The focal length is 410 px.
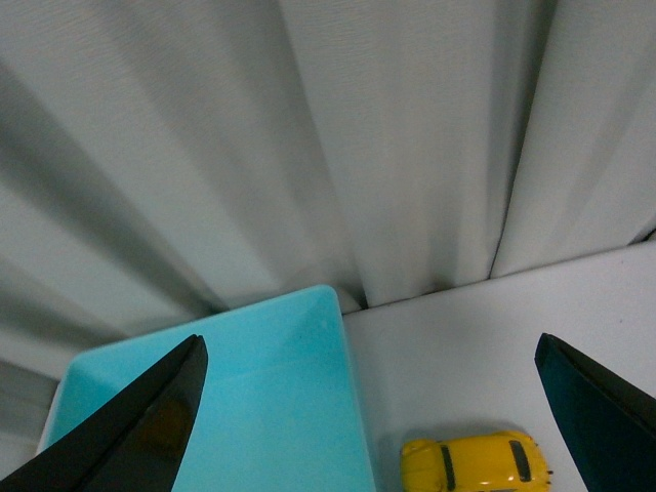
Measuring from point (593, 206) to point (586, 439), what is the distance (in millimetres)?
289

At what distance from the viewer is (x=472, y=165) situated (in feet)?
0.88

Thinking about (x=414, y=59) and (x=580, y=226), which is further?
(x=580, y=226)

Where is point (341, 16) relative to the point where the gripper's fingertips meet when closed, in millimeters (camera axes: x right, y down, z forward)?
(-3, -119, 67)

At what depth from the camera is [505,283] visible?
0.40 meters

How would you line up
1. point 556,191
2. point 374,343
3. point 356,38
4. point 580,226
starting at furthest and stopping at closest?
point 374,343
point 580,226
point 556,191
point 356,38

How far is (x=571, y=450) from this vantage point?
0.09 m

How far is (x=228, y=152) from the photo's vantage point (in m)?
0.24

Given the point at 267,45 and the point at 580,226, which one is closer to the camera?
the point at 267,45

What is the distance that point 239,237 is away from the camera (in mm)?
287

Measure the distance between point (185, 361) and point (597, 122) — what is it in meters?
0.26

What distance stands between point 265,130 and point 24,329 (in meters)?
0.29

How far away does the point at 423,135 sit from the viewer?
23.7cm

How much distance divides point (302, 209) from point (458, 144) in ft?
0.38

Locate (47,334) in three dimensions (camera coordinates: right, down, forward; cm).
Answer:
(-25.7, 7.6, 37.2)

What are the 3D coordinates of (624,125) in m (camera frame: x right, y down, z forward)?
(0.180, -0.076, 0.245)

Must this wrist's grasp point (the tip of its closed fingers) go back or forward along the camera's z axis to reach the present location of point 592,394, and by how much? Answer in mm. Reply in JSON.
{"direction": "back", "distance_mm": 21}

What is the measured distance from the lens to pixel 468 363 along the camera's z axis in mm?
368

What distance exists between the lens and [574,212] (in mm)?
319

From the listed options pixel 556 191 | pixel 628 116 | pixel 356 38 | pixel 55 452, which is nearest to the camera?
pixel 55 452

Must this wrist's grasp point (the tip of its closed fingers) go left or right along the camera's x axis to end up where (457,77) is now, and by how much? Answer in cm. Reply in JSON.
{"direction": "right", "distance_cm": 5.8}

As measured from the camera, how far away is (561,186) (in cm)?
28.6

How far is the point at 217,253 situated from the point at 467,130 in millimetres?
189

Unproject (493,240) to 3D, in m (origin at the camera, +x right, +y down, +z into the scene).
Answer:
(0.144, -0.010, 0.353)

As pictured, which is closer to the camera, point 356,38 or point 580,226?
point 356,38

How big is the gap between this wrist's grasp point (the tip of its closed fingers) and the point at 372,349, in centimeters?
30.4

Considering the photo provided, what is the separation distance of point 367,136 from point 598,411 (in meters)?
0.18
